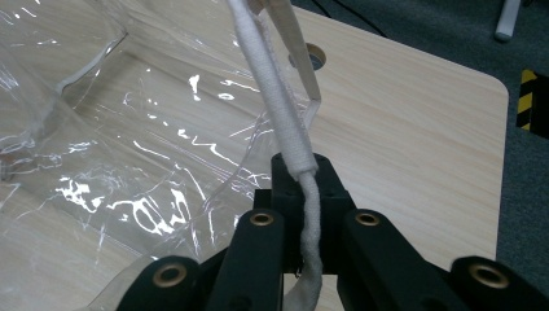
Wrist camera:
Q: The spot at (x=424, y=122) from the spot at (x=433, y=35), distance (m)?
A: Close to 1.315m.
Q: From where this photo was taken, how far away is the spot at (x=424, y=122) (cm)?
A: About 32.6cm.
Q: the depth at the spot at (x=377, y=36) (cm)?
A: 38.7cm, roughly.
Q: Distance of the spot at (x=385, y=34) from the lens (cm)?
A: 134.9cm or so.
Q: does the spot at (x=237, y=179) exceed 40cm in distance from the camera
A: no
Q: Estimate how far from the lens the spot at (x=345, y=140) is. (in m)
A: I'd say 0.309m.
